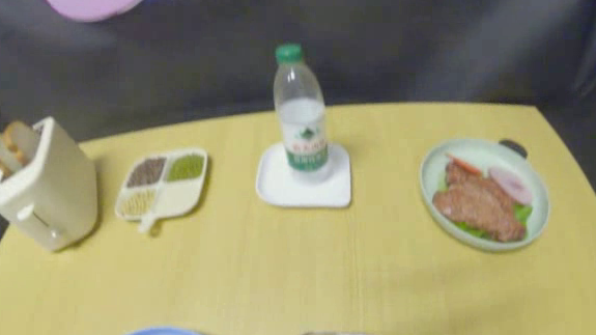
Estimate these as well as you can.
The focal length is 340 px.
Quick one: depth of the point at 520,224 (cm)?
38.2
How far is the point at 170,71 away from the yellow table located at 233,276 (cm)?
51.0
how far is it the point at 69,21 to the point at 66,140
In cm, please.
31.0
For my depth test, please say which of the point at 66,140 and the yellow table located at 233,276 is the farther object.
point at 66,140
nearer the camera? the point at 225,98 or the point at 190,296
point at 190,296
which one is more distant the point at 465,42 or the point at 170,71
point at 170,71
How far does the point at 69,21 lie from the point of view of this shot (cm)?
53.8
